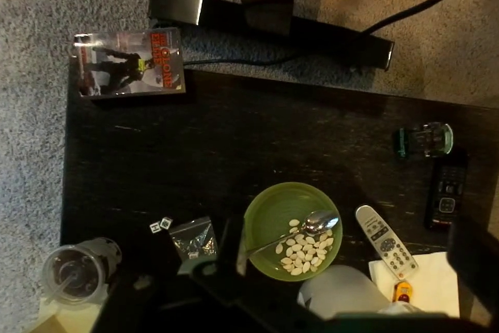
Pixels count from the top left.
From where the picture was taken, the pale remote at x=397, y=258 is about 0.700 m away.
In the real world, the longest dimension of the pale remote at x=397, y=258 is about 0.161 m.
The pale remote at x=397, y=258 is roughly 0.045 m across.
The length of the black remote at x=450, y=165 is about 0.150 m.
